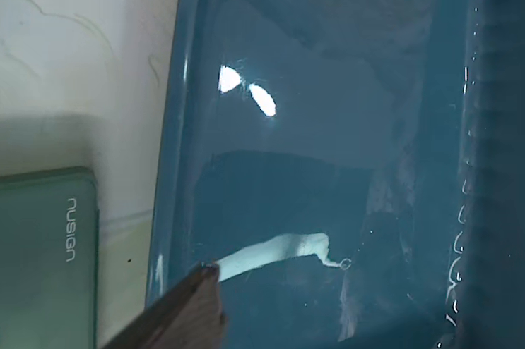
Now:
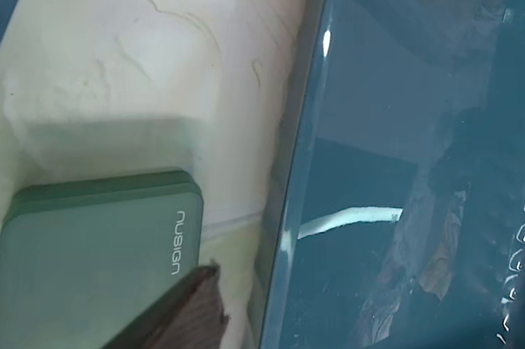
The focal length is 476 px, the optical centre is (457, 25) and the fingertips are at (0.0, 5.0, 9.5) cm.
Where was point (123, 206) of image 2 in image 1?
[8, 197]
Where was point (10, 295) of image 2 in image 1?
out of view
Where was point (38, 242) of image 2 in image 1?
out of view
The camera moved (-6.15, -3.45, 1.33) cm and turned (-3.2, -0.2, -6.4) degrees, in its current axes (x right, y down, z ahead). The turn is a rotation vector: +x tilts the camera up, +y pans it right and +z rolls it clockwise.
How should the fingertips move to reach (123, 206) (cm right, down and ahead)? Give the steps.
Match in image 1: (8, 197)
Lens distortion: small
Without the rotation = (8, 197) rotated by (3.2, 0.2, 6.4) degrees = (3, 117)
Parallax in x = 3 − 123 = -120 px
Pixels from centre = 3 − 457 = -454 px
Depth = (focal length × move right − pixels from centre × move ahead) ÷ parallax = (476 × (-6.15) − (-454) × 1.33) ÷ (-120) = (-2927.4 − (-603.82)) ÷ (-120) = -2323.58 ÷ (-120) = 19.4 cm
Right of the camera ≈ -13.6 cm
Down from the camera ≈ 6.9 cm
Offset = (right, down, depth) − fingertips = (-13.6, 6.9, 19.4) − (0.0, 5.0, 9.5) = (-13.6, 1.9, 9.9) cm
Would closing now pinch that exact spot? no
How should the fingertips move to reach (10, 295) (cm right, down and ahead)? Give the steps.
Match in image 1: out of view, so can't triangulate
Estimated depth ≈ 17.7 cm
Right of the camera ≈ -16.7 cm
Down from the camera ≈ 9.5 cm
Offset = (right, down, depth) − fingertips = (-16.7, 9.5, 17.7) − (0.0, 5.0, 9.5) = (-16.7, 4.5, 8.2) cm
Would closing now pinch that exact spot? no
